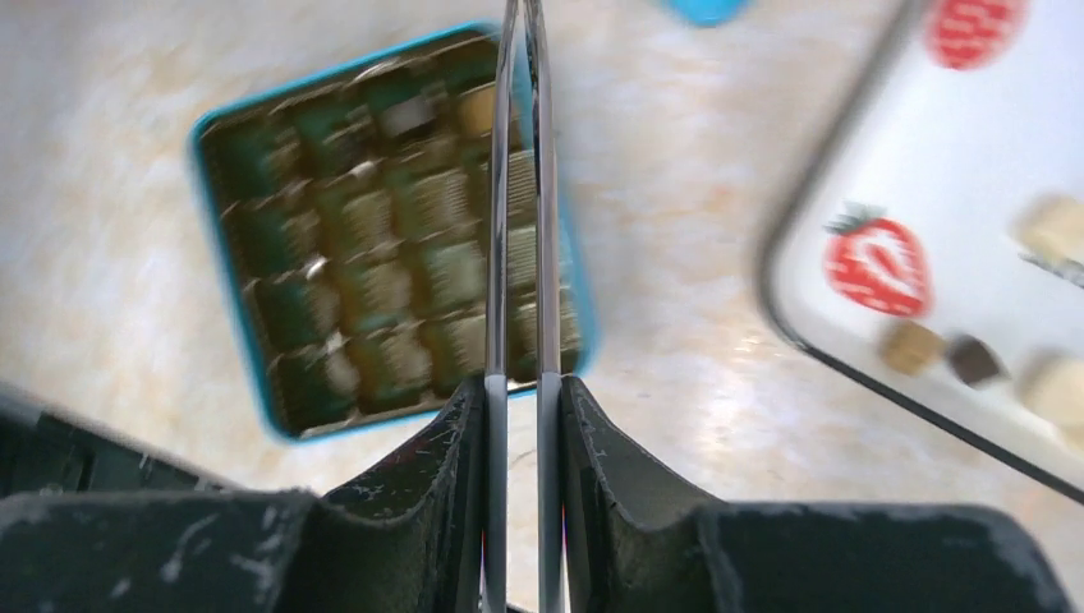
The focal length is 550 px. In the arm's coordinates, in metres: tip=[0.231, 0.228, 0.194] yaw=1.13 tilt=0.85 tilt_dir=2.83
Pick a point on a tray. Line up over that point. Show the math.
Tray: pixel (954, 146)
Spot straight below the gripper: (573, 340)
Gap right in the picture ≈ 0.201 m
Gap up in the picture ≈ 0.105 m
Picture right, in the arm's axes = (cos(yaw), sin(yaw)) = (cos(1.13), sin(1.13)) = (0.427, 0.904)
Picture up, in the arm's axes = (-sin(yaw), cos(yaw)) = (-0.904, 0.427)
Move = gap right × picture right + gap up × picture up = 0.201 × (0.427, 0.904) + 0.105 × (-0.904, 0.427) = (-0.009, 0.227) m
Target = tip + move = (0.231, 0.228) + (-0.009, 0.227) = (0.222, 0.455) m
Distance to move = √((-0.009)² + 0.227²) = 0.227 m
Lined up already (within 0.02 m)? 0.227 ≥ 0.02, so no
